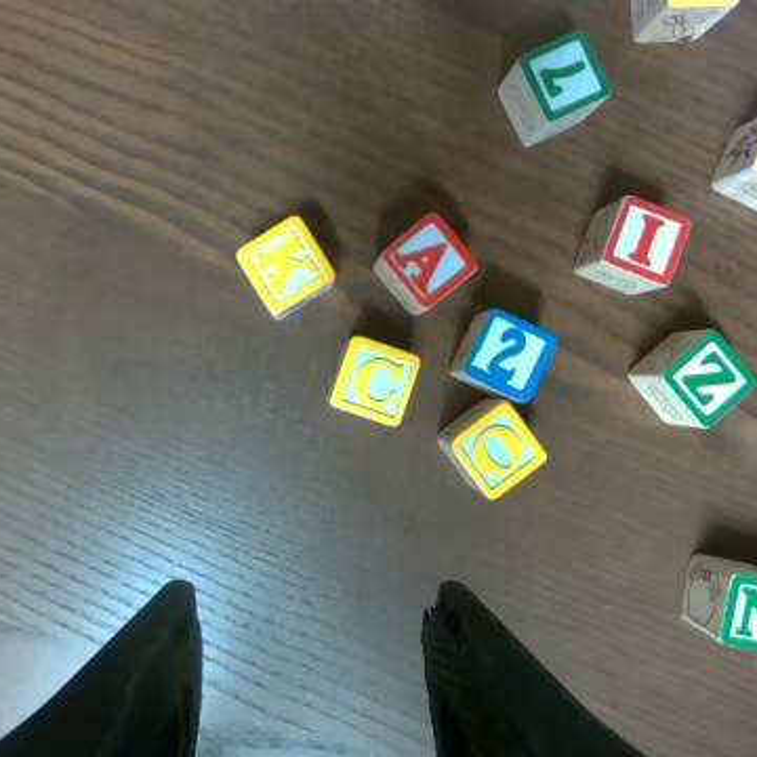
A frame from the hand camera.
- Suppose the robot is aiming for the green-faced cube at x=558, y=87 but is positioned above the yellow block at x=291, y=274 by mistake. To fix this, should it move left or right?
- Right.
- Counting pixel rows from the top of the image, which of the green-faced cube at x=558, y=87 or the yellow block at x=291, y=274 has the lower row index?
- The green-faced cube.
- To bring the yellow block at x=291, y=274 into the middle of the view after focusing on the green-faced cube at x=558, y=87, should I tell the operator to pan right or left?
- Left.
